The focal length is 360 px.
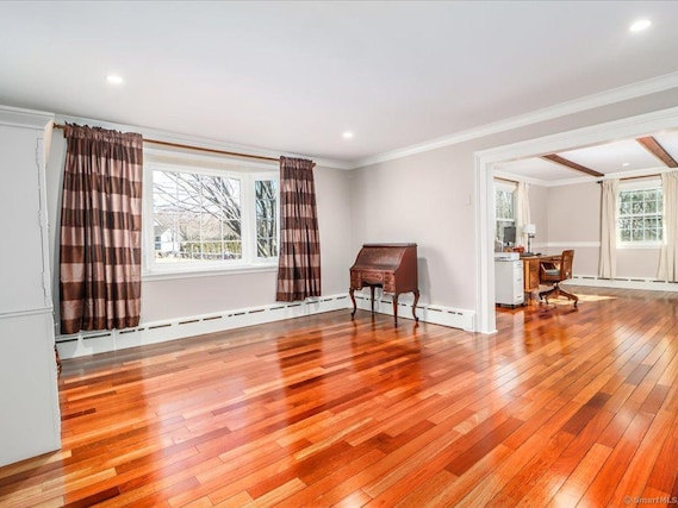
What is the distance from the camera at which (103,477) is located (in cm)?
174

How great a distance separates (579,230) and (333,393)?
765 centimetres

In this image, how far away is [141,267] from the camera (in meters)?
3.92

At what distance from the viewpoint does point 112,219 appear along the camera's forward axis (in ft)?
12.1

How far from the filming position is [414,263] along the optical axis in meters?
4.68

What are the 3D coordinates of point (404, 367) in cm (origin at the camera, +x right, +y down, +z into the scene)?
(56, 97, 307)

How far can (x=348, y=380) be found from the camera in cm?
282

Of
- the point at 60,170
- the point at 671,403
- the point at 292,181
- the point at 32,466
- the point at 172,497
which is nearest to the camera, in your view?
the point at 172,497

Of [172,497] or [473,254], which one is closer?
[172,497]

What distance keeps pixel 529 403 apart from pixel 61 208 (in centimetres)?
426

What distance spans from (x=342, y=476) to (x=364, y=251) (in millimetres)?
3653

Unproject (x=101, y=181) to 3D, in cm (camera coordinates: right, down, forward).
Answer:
(-234, -72, 364)

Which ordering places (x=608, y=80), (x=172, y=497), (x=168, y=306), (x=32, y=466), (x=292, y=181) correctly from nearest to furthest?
(x=172, y=497) < (x=32, y=466) < (x=608, y=80) < (x=168, y=306) < (x=292, y=181)

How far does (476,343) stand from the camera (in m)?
3.73

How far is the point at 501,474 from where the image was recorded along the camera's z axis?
64.1 inches

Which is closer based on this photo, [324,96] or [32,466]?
[32,466]

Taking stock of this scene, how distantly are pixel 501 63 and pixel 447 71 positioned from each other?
1.19 ft

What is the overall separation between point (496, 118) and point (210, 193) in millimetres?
3425

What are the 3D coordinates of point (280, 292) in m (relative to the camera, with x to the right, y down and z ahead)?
(-0.79, 0.52, 4.94)

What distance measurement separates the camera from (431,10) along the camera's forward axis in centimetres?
191

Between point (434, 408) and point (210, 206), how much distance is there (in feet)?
11.7

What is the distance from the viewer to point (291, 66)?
2.52m

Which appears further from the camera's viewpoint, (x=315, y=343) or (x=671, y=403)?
(x=315, y=343)
